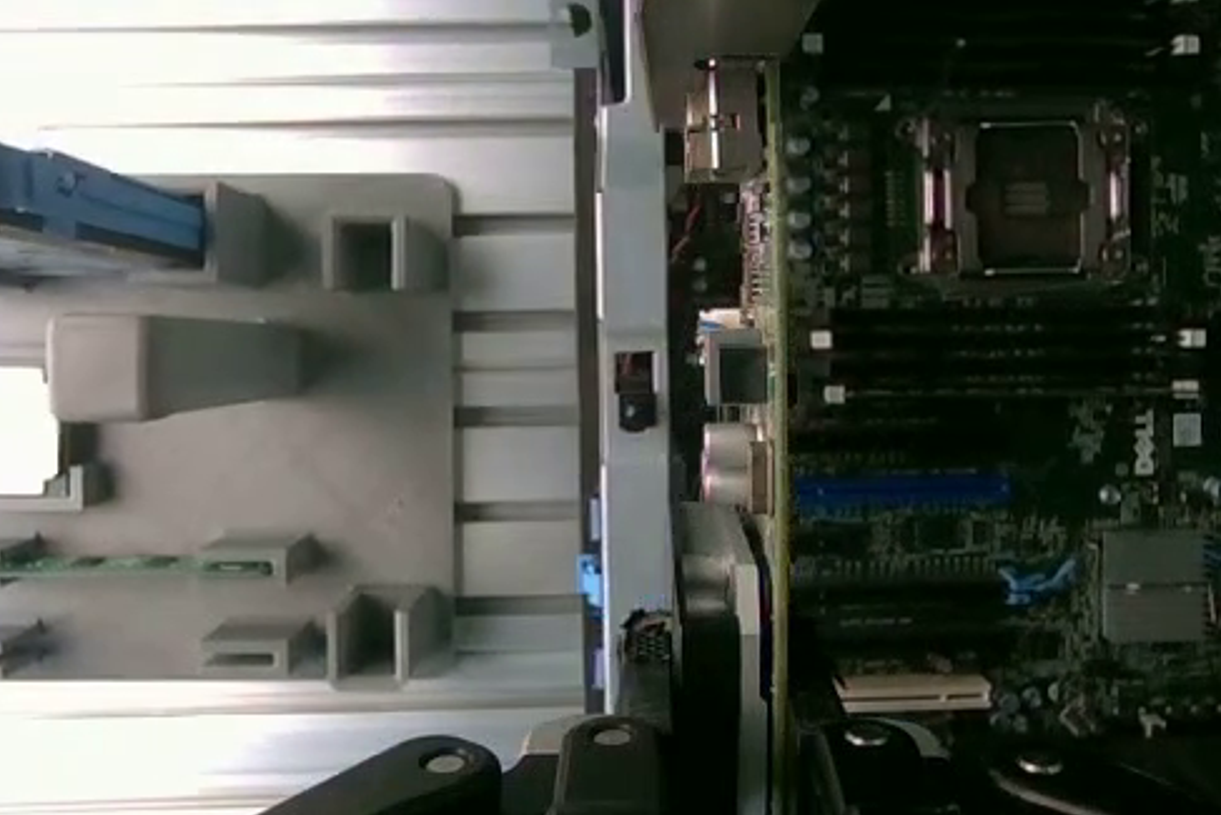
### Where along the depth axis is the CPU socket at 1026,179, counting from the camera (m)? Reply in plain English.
I'd estimate 0.394 m.

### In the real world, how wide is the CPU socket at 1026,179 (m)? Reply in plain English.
Approximately 0.084 m.

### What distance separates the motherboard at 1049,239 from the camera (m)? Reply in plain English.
Depth: 0.395 m.

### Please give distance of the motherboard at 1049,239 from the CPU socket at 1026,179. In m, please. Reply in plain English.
Approximately 0.026 m.

